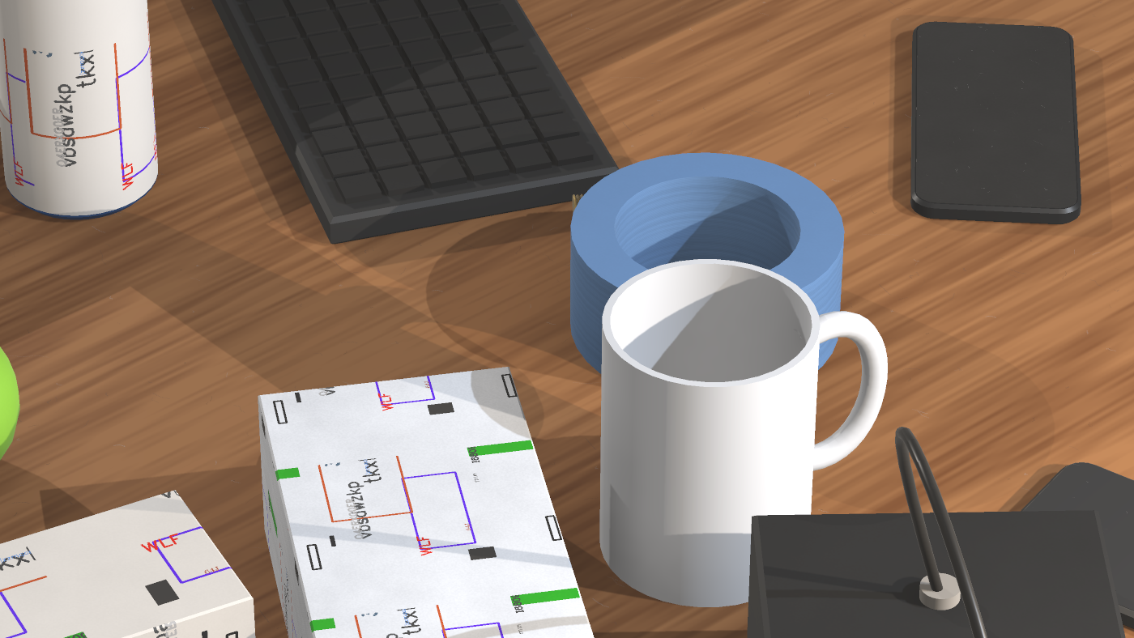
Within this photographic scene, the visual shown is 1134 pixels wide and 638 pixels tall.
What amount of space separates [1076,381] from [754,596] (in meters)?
0.257

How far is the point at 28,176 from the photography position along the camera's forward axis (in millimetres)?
1750

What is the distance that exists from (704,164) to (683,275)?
0.530 feet

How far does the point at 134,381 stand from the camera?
5.470 ft

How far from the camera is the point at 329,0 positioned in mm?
1880

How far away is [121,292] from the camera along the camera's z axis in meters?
1.718

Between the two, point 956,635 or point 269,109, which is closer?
point 956,635

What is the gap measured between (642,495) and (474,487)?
68 mm

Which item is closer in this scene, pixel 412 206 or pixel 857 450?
pixel 857 450

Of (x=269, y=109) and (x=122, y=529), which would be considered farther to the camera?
(x=269, y=109)

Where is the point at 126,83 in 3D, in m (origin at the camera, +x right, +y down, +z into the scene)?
(-0.185, -0.099, 1.729)

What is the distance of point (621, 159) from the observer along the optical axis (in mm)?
1800

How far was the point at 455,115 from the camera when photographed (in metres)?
1.797

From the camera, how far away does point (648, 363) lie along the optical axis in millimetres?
1574

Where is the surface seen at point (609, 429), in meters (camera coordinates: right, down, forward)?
(0.016, 0.041, 1.536)

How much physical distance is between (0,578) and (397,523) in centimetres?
14.5

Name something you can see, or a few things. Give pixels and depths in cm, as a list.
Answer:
- mug (714, 435): 150.5 cm

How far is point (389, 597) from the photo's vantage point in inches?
57.25
